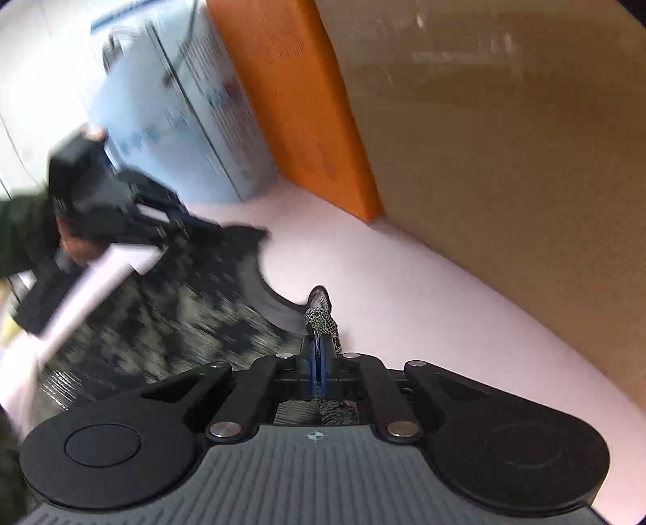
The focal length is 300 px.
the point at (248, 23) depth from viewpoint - 20.1 cm
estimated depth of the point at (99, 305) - 31.7 cm
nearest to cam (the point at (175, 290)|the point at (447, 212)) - The point at (447, 212)
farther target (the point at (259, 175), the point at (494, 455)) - The point at (259, 175)
